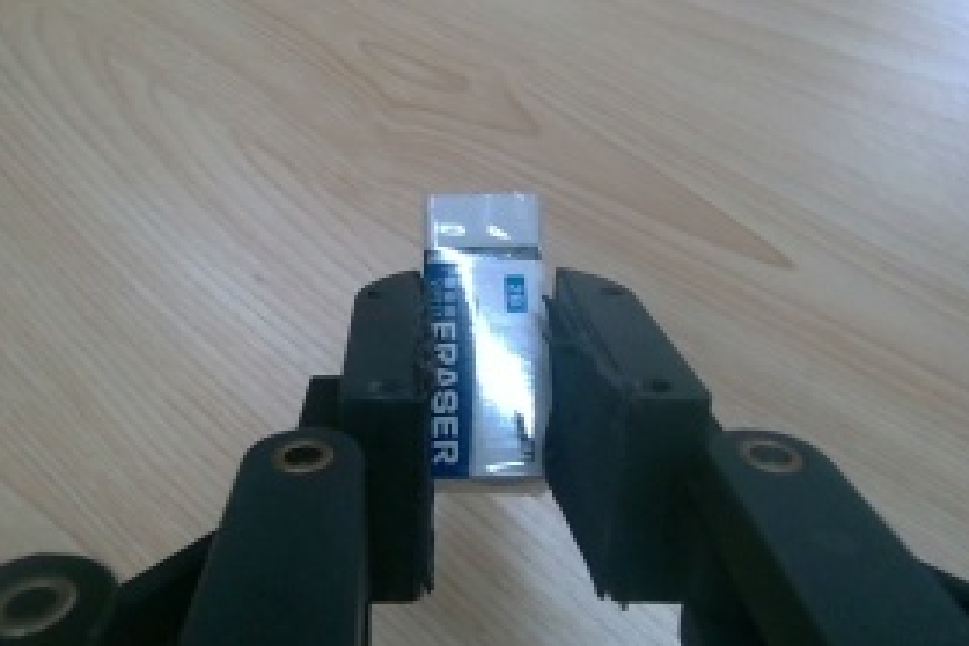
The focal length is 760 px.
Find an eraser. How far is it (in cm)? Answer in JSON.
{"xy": [481, 345], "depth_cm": 9.4}
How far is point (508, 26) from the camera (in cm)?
22.4
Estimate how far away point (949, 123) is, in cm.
19.9
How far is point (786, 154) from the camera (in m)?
0.20
